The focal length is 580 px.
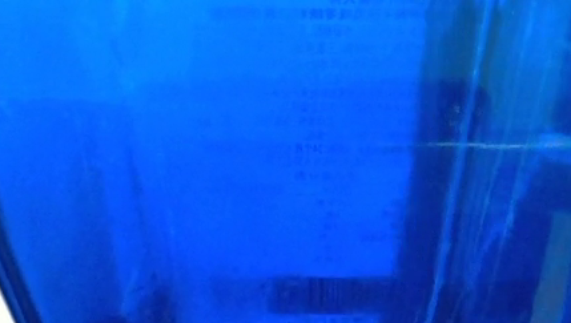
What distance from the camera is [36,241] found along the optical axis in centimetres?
6.2

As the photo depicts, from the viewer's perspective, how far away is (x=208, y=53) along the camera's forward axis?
5.4cm

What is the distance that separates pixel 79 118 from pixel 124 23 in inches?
0.42

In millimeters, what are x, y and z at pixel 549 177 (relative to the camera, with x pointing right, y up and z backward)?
(26, -2, -56)

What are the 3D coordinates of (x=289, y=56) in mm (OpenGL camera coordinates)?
(0, 9, -54)

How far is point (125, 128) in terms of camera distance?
57 millimetres

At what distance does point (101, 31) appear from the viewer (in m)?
0.054

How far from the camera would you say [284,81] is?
0.180ft

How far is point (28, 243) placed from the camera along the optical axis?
0.062 metres

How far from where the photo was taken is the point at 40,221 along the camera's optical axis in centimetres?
6.1

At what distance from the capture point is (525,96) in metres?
0.054

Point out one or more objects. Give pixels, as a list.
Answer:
- blue glass [302, 165]
